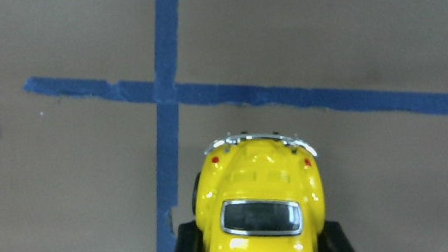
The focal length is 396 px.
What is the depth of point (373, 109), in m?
0.178
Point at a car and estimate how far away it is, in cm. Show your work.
Location: (258, 225)
Endpoints: (195, 220), (324, 220)
Size in the image = 324 − 195 = 129 px
Physical size ≈ 4.5 cm
Distance = focal length × physical size ÷ size in the image = 396 × 4.5 ÷ 129 = 13.8 cm
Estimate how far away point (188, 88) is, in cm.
17.8
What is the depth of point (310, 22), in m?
0.172
